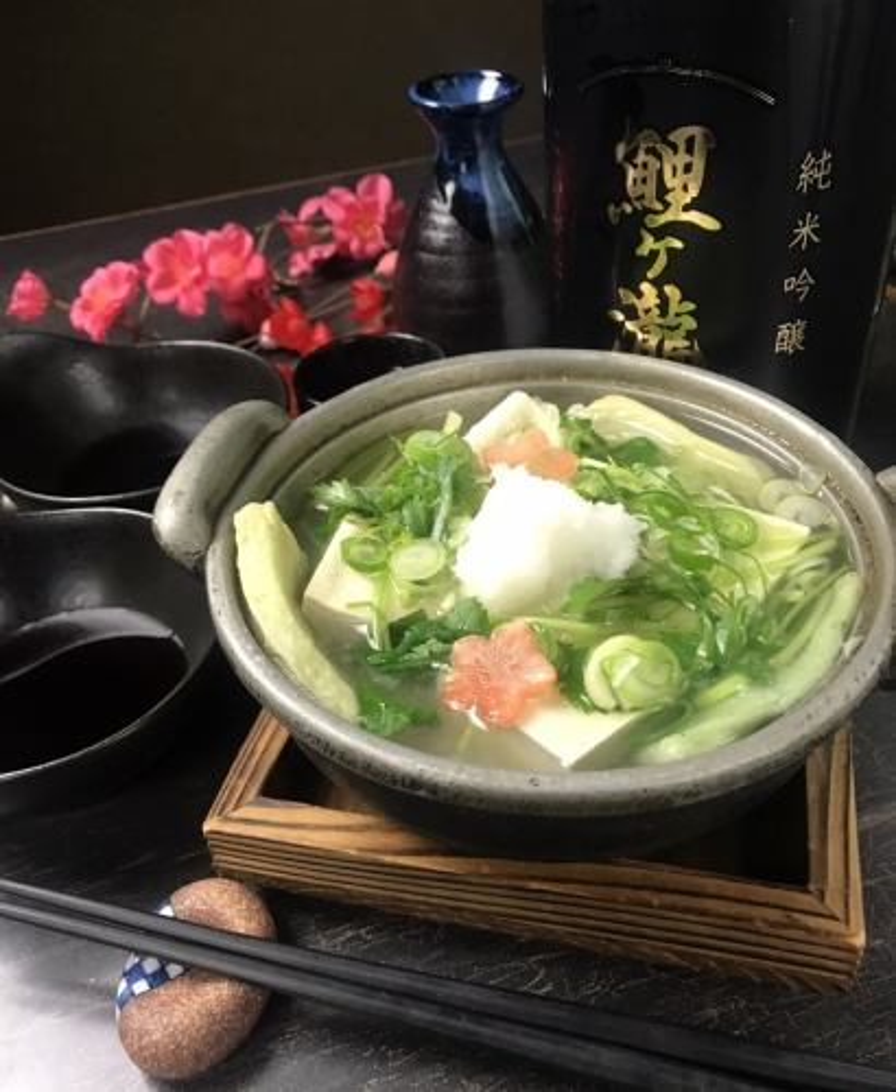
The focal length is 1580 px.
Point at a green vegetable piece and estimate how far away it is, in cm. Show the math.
Position in the image: (757, 695)
Edge pixels: (617, 765), (862, 592)
Apparent span = √((862 - 617)² + (765 - 592)²) = 300 px
Actual span ≈ 7.1 cm
Depth = focal length · actual span / apparent span = 1580 · 7.1 / 300 = 37.4 cm
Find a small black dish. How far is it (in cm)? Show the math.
Position in the image: (357, 363)
Edge pixels: (293, 383), (431, 341)
Apparent span = √((431 - 293)² + (383 - 341)²) = 144 px
Actual span ≈ 5.1 cm
Depth = focal length · actual span / apparent span = 1580 · 5.1 / 144 = 56.0 cm
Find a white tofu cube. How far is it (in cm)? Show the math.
Position in the image: (571, 730)
Edge pixels: (519, 730), (639, 715)
Apparent span = √((639 - 519)² + (730 - 715)²) = 121 px
Actual span ≈ 2.9 cm
Depth = focal length · actual span / apparent span = 1580 · 2.9 / 121 = 37.9 cm
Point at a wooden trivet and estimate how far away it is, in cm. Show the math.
Position in the image: (597, 903)
Edge pixels: (204, 831), (859, 903)
Apparent span = √((859 - 204)² + (903 - 831)²) = 659 px
Actual span ≈ 16.4 cm
Depth = focal length · actual span / apparent span = 1580 · 16.4 / 659 = 39.3 cm
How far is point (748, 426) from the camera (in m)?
0.44
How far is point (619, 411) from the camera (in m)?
0.45
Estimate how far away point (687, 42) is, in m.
0.46
